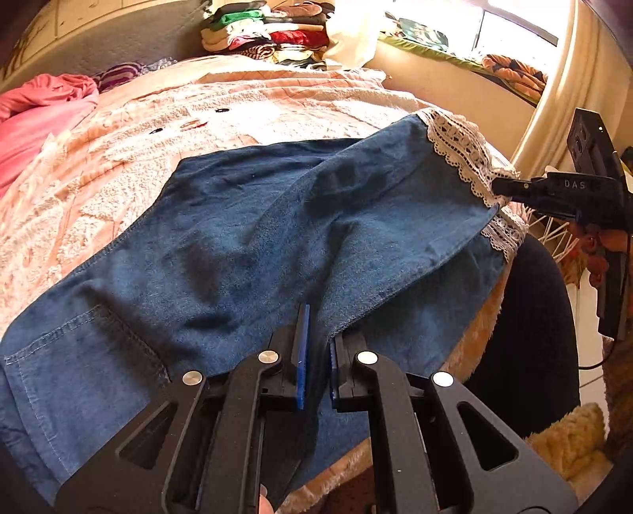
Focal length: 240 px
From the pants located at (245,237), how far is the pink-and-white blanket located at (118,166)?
approximately 24.0 cm
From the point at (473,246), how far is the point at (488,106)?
approximately 156.4 cm
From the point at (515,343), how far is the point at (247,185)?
approximately 28.0 cm
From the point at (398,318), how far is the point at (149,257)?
approximately 15.9 cm
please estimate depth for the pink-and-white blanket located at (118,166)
approximately 21.5 cm
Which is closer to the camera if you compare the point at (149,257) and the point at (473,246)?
the point at (149,257)
